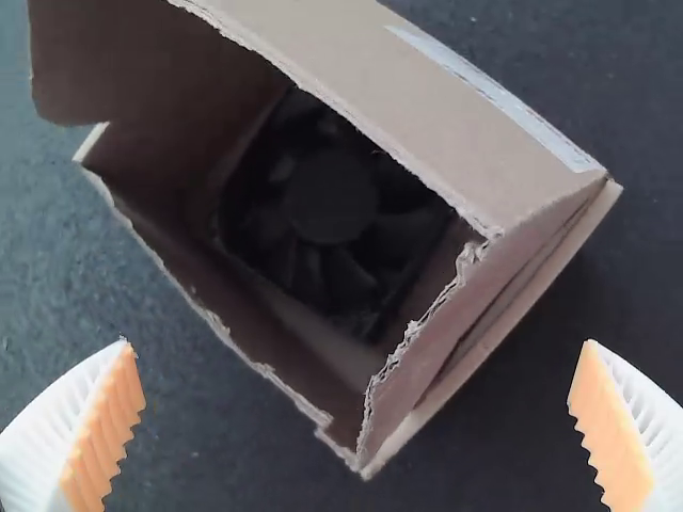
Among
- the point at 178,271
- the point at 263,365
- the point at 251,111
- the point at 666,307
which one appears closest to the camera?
the point at 263,365

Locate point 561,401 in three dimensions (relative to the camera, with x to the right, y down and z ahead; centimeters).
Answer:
(9.8, 6.1, 24.9)

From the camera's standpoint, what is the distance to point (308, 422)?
0.898 ft

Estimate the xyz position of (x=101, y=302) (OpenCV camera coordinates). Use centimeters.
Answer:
(-14.2, 1.9, 31.0)

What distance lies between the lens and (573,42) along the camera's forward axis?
0.895 ft

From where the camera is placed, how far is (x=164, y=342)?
297mm

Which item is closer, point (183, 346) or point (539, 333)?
point (539, 333)

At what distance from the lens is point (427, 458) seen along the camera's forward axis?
0.849ft

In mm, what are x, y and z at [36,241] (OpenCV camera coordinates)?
(-202, -18, 329)

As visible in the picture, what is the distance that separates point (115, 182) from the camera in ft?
0.797

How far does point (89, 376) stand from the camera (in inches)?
4.48

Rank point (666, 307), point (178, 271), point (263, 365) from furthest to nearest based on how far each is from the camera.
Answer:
point (666, 307) → point (178, 271) → point (263, 365)

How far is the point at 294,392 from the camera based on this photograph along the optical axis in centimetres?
18.7

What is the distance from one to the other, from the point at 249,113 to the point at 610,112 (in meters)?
0.187

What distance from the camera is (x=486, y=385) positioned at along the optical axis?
258 mm

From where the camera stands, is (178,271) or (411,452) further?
(411,452)

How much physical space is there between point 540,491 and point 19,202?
14.20 inches

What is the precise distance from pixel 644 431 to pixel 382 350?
0.171m

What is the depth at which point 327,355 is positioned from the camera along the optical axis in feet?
0.879

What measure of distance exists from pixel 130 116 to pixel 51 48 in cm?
6.7

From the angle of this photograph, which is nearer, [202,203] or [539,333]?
[539,333]

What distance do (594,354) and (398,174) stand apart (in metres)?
0.155

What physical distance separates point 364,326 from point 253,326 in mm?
54
